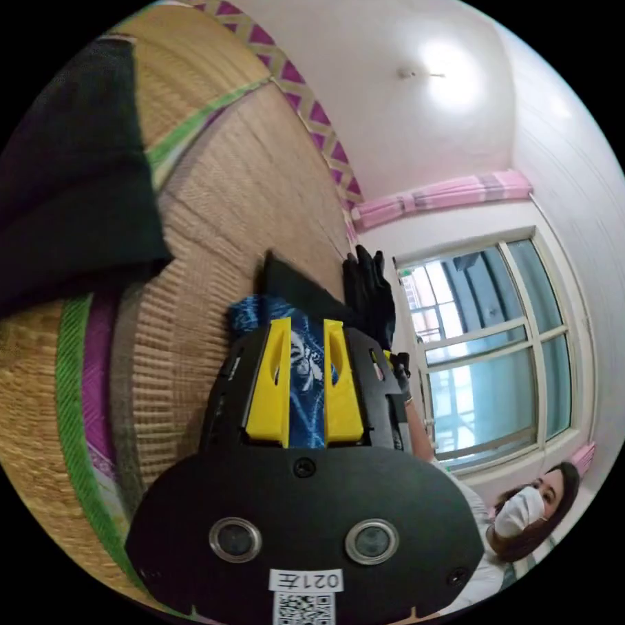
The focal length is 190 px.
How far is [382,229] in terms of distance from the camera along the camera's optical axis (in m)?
2.022

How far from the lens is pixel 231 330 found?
0.770 ft

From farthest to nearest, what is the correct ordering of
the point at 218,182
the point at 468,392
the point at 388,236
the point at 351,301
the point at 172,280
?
the point at 388,236 > the point at 468,392 > the point at 351,301 > the point at 218,182 > the point at 172,280

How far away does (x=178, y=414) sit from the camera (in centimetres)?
14.2

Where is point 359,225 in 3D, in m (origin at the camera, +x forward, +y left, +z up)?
(2.060, -0.539, 0.995)

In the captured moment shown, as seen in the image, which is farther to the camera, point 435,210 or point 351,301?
point 435,210

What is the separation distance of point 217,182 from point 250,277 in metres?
0.166

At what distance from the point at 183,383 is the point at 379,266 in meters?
0.715

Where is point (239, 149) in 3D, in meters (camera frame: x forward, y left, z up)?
(0.308, 0.151, 0.345)

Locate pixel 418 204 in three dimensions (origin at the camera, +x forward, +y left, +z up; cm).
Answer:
(176.1, -115.6, 119.2)

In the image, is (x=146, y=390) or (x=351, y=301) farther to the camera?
(x=351, y=301)

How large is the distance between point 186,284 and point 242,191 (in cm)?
22.8

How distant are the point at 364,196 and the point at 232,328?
2.323 m

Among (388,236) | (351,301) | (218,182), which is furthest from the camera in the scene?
(388,236)

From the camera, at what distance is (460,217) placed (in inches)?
64.65

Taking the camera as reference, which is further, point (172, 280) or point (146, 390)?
point (172, 280)

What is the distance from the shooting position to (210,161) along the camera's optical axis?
23.1cm

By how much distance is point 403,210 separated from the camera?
1.864 meters

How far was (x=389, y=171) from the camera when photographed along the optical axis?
5.367 ft

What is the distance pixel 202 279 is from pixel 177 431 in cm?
16.7

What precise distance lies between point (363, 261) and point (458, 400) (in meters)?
1.766

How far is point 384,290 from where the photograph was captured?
0.675 m

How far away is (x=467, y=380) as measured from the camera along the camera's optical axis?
144.3cm
